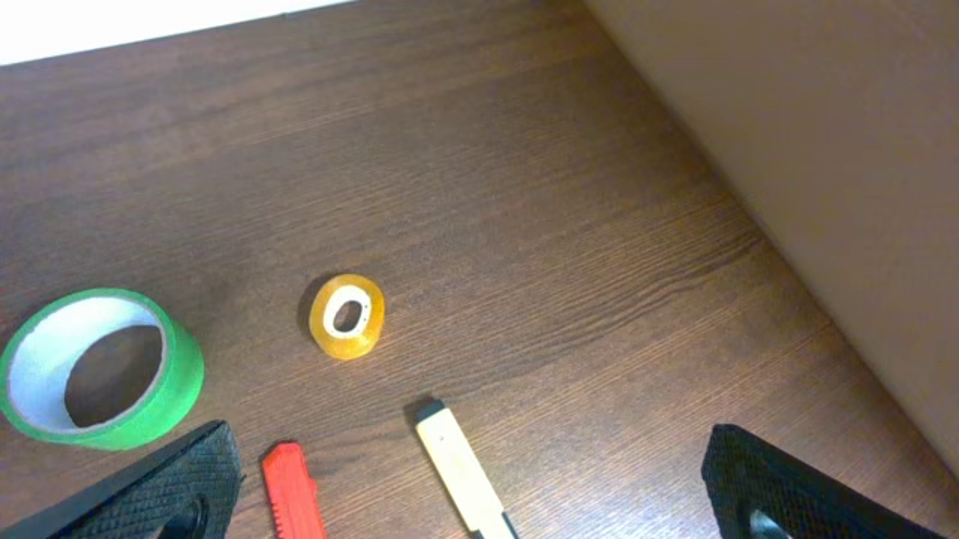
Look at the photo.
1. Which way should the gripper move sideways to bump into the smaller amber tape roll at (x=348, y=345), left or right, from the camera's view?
left
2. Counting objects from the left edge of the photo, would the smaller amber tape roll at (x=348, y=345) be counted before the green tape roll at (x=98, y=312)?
no
